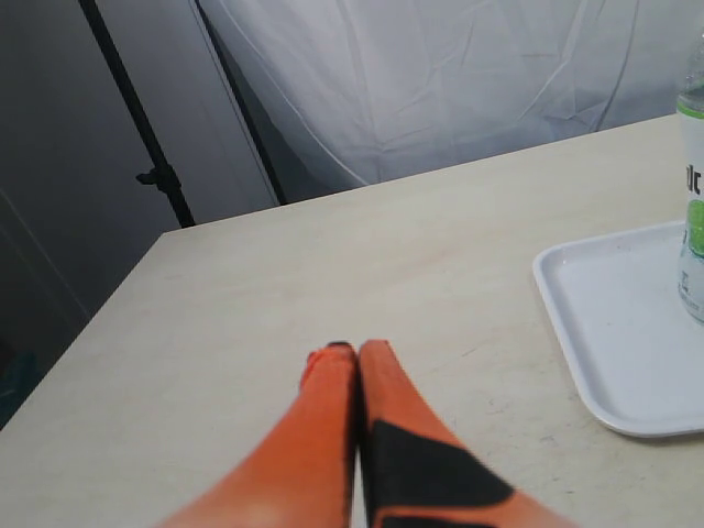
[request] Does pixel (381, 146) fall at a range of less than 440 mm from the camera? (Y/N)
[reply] N
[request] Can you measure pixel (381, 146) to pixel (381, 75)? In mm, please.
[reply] Somewhere around 109 mm.
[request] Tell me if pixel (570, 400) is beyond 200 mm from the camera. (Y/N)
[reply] Y
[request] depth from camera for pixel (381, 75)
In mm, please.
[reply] It's roughly 785 mm from the lens.
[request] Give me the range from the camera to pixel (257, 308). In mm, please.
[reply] Pixel (257, 308) sits about 546 mm away.
